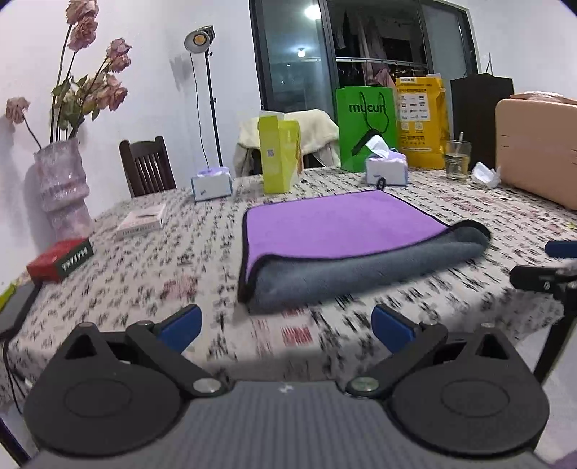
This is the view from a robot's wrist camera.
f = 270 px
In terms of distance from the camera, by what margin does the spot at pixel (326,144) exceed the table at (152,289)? 1279 mm
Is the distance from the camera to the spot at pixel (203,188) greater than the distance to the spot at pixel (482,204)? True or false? True
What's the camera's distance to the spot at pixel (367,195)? 518 mm
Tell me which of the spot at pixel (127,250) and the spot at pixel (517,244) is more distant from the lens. The spot at pixel (127,250)
